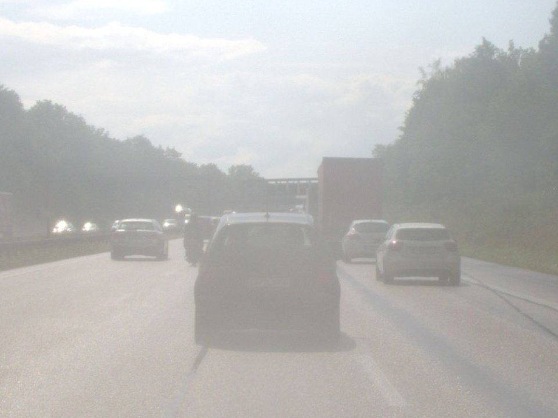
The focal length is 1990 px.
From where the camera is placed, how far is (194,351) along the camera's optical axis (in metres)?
21.9

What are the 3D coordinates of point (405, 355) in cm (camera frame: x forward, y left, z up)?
(2118, -134, -156)

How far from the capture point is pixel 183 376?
18499 millimetres

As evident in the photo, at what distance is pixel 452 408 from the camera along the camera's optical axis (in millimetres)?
15630

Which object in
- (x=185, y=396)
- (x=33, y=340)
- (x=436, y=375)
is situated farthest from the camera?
(x=33, y=340)

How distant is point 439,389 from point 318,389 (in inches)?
42.4

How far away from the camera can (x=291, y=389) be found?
17207 millimetres

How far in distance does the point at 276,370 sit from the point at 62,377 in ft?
7.55

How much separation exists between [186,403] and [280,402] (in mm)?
788

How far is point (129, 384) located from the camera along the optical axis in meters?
17.7

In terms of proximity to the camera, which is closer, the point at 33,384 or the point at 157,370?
the point at 33,384

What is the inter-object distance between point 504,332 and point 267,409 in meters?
10.6

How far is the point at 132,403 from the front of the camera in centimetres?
1570

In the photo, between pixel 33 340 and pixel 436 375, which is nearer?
pixel 436 375

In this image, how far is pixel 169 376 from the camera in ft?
60.1

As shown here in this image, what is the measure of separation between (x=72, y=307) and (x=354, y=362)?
39.8 ft

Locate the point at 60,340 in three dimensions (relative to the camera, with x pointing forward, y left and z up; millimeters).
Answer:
(23648, 2599, -1547)

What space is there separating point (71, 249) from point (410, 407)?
2149 inches

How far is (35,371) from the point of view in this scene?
61.8 ft

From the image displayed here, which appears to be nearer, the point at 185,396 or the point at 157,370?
the point at 185,396

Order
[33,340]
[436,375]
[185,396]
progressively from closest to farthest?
[185,396] → [436,375] → [33,340]

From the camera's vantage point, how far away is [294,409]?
608 inches

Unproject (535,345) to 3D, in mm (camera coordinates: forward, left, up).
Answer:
(23354, -3008, -1594)
